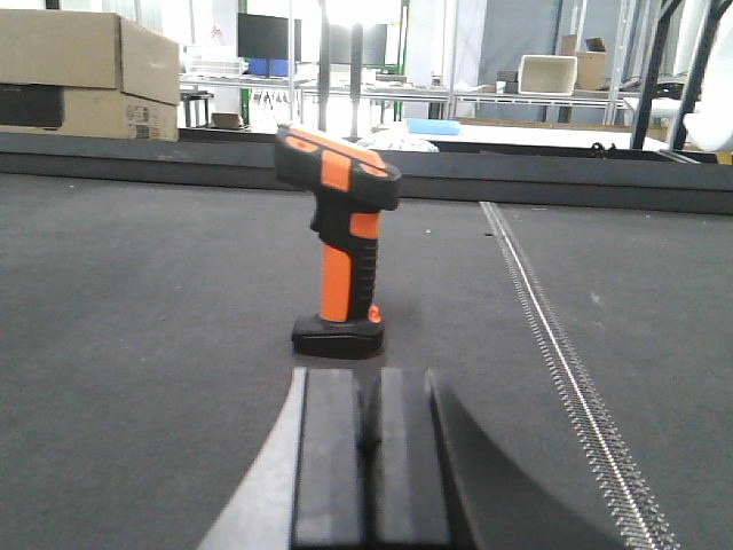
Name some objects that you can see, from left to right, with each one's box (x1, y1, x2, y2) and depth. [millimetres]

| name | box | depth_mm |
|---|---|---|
| cardboard box | [0, 9, 179, 140] | 1040 |
| orange black handheld scanner | [275, 125, 401, 358] | 372 |

